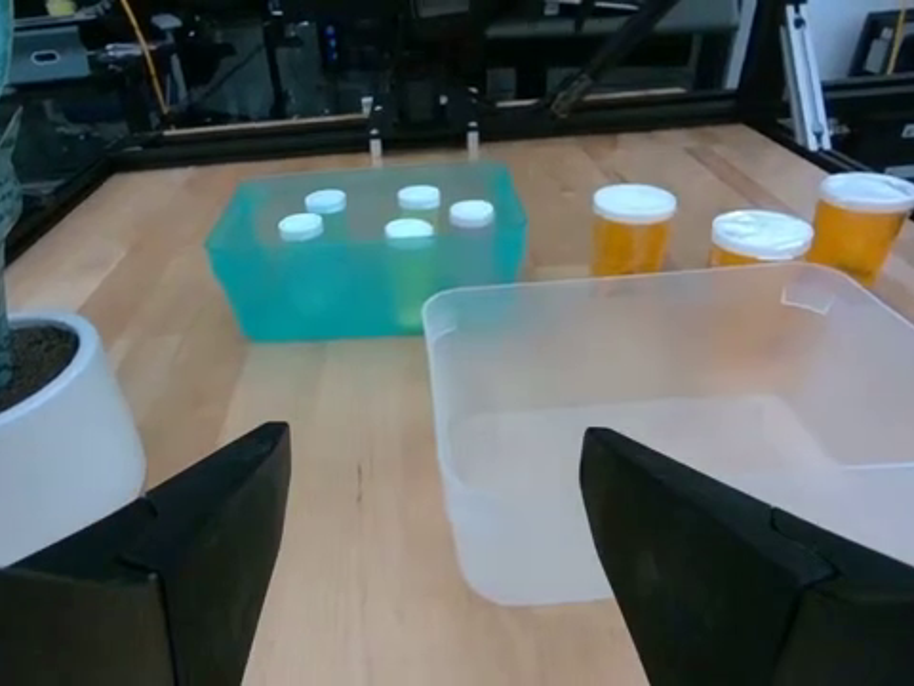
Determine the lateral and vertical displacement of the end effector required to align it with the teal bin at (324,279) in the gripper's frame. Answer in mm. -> It's 46 mm left and 30 mm down.
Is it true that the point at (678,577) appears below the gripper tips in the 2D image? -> Yep.
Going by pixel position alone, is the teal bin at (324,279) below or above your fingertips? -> In the 2D image, the teal bin at (324,279) is above the fingertips.
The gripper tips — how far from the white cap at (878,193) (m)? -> The white cap at (878,193) is 0.372 m away.
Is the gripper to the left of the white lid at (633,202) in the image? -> yep
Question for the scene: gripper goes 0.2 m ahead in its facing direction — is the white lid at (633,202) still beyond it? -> yep
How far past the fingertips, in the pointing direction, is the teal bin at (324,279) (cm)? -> Something like 26.0 cm.
